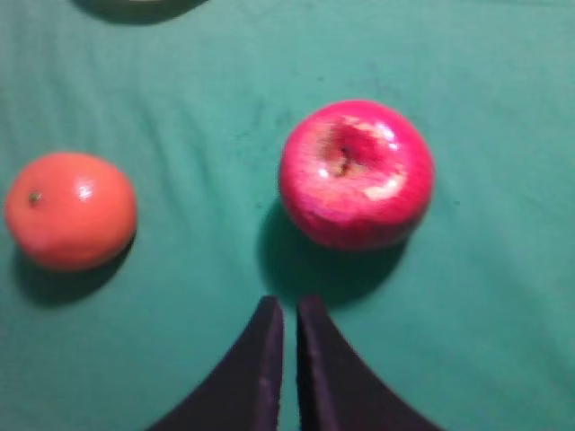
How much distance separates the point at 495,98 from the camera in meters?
0.260

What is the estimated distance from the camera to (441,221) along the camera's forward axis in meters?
0.250

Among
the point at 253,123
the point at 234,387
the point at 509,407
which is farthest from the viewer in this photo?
the point at 253,123

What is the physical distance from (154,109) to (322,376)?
0.890 ft

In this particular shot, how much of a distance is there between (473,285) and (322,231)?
93 millimetres

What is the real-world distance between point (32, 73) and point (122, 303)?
0.197 metres

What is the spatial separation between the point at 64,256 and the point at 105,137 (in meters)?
0.106

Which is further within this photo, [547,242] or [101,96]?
[101,96]

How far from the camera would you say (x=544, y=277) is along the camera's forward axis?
0.761 ft

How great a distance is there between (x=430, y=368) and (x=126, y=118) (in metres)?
0.254

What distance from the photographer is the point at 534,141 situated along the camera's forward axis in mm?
250

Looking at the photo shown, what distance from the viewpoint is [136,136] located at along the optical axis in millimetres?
310

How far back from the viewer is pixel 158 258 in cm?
28.3

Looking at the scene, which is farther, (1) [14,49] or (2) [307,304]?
(1) [14,49]

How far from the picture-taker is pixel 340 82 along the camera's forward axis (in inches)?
11.27

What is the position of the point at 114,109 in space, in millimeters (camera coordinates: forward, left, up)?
(318, 127, 72)

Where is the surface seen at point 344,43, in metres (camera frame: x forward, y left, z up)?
(0.290, -0.034, 0.108)

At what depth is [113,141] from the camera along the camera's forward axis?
0.311 metres

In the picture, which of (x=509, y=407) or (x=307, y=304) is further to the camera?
(x=509, y=407)

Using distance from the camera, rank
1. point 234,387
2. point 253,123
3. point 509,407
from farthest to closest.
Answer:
point 253,123 > point 509,407 > point 234,387

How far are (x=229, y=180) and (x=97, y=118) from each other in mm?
114

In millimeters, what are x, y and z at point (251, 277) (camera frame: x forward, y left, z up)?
(264, 24, -41)

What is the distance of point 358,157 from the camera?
0.655 feet
